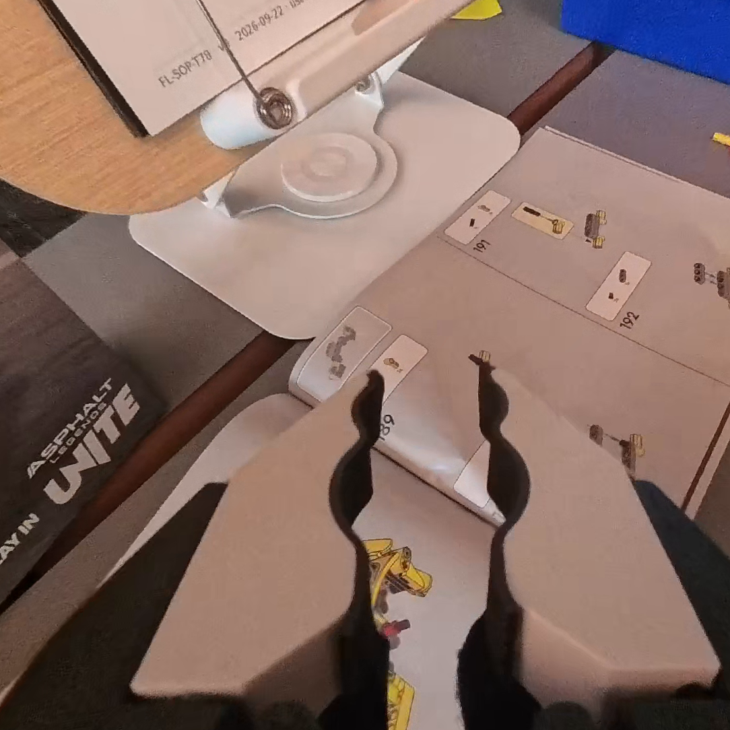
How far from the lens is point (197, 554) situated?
81 mm

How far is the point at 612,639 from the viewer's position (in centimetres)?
6.1

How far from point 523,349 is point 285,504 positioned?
0.203 meters

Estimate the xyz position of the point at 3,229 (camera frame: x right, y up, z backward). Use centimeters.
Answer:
(-25.9, 9.4, -45.5)

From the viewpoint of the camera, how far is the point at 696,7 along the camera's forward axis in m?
0.363

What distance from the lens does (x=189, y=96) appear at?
0.187 metres

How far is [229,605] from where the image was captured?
0.072 m

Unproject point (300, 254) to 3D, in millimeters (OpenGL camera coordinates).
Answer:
(-34, 63, -336)

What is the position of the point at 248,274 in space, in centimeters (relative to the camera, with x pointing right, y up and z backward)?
(-6.3, 4.9, -33.3)

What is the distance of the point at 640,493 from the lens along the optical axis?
85 mm

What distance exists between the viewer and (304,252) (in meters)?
0.337

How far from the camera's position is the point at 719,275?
0.288 m

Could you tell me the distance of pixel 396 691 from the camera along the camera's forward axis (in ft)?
0.629
